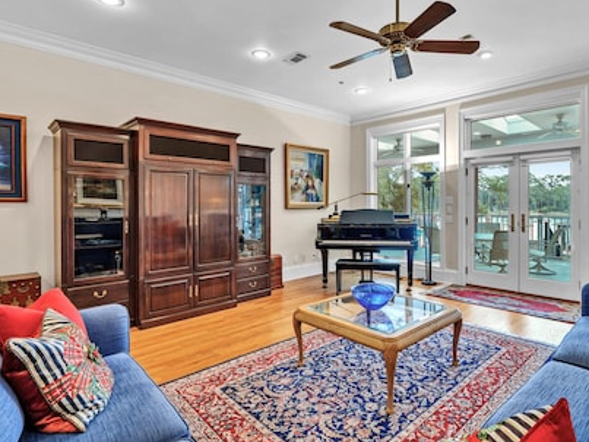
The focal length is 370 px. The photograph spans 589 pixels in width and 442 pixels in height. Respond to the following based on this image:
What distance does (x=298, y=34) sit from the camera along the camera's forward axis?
3.56 meters

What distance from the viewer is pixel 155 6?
320cm

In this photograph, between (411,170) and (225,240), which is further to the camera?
(411,170)

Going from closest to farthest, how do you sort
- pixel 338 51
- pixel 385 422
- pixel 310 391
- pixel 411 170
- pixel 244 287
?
pixel 385 422 → pixel 310 391 → pixel 338 51 → pixel 244 287 → pixel 411 170

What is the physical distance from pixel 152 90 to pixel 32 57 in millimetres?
1113

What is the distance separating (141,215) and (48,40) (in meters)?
1.92

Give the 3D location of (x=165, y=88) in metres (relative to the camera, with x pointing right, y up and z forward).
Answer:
(-1.53, 1.63, 4.67)

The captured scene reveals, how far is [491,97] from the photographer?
4773mm

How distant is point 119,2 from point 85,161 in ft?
4.90

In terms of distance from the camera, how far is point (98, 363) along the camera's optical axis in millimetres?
1738

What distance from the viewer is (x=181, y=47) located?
399cm

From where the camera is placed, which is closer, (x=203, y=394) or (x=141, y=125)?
(x=203, y=394)

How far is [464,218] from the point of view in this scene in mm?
5222

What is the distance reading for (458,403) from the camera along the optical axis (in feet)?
7.23

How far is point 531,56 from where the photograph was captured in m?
3.79

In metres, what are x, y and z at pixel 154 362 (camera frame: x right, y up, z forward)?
(-1.08, -1.11, 3.09)

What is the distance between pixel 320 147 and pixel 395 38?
12.6 feet

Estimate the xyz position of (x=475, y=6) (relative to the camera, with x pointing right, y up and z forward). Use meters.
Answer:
(1.55, 1.82, 2.90)

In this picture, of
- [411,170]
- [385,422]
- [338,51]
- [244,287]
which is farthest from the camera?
[411,170]

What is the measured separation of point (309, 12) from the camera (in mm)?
3147

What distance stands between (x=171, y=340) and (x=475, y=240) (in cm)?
425

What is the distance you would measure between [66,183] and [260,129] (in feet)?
8.83
